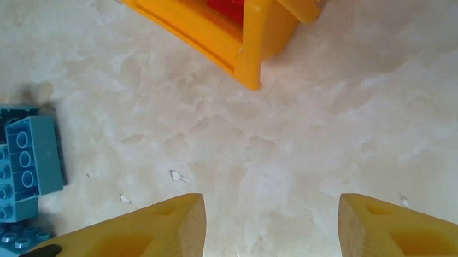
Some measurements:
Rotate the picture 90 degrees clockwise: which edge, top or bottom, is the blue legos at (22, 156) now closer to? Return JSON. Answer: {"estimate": "top"}
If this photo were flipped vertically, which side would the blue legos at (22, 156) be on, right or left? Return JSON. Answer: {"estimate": "left"}
